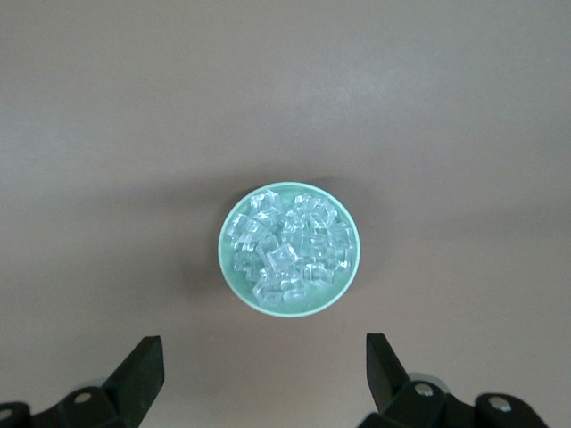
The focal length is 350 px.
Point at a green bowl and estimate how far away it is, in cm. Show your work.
Location: (322, 298)
Opposite edges: (218, 249), (359, 249)
Size in the image = 359 − 218 = 141 px
True size ≈ 13.5 cm
Distance = focal length × true size / size in the image = 350 × 13.5 / 141 = 33.5 cm
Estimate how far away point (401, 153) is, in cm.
35.7
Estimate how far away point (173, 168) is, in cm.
36.3
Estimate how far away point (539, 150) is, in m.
0.353
